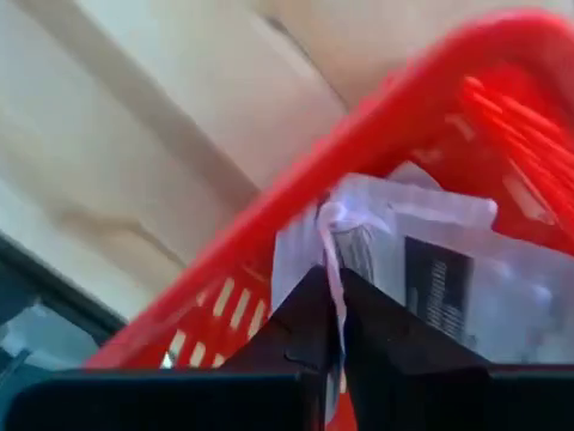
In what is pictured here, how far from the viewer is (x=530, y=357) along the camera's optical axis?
0.346ft

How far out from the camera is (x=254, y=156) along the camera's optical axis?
0.12m

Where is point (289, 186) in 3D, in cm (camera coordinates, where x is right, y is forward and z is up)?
(0.1, 11.2, 0.8)

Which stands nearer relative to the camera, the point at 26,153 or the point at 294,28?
the point at 294,28

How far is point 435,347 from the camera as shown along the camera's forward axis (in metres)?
0.06

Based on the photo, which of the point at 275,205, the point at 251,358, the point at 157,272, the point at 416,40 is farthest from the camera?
the point at 157,272

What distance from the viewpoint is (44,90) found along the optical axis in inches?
4.44

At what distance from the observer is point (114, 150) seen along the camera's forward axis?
0.399 ft

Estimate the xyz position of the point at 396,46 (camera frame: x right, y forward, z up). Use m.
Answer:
(0.027, 0.094, 0.041)

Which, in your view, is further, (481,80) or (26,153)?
(26,153)

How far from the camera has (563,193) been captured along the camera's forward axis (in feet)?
0.36

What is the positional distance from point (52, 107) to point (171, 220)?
0.05m

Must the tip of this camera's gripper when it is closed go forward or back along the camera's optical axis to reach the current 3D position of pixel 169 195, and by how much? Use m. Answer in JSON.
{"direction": "forward", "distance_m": 0.021}

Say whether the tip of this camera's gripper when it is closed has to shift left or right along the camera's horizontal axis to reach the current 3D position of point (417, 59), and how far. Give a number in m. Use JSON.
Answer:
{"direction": "right", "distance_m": 0.018}

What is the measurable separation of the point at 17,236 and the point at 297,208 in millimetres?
111

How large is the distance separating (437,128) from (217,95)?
6.1 cm

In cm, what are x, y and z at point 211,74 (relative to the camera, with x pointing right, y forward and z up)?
(-2.0, 10.4, 3.7)

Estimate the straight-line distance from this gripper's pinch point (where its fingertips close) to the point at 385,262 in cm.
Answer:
1.5

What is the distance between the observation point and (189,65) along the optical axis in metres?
0.10

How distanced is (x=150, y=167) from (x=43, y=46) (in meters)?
0.04

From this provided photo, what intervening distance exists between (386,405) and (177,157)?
3.56 inches

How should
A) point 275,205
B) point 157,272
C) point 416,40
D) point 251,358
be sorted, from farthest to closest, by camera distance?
point 157,272 > point 275,205 > point 416,40 > point 251,358

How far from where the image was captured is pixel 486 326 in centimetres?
10.6

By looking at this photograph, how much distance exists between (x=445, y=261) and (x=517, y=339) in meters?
0.03

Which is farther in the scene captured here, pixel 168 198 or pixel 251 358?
pixel 168 198

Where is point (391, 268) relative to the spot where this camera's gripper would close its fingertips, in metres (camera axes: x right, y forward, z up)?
(0.016, 0.002, 0.004)

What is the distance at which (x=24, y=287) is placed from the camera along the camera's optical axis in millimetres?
168
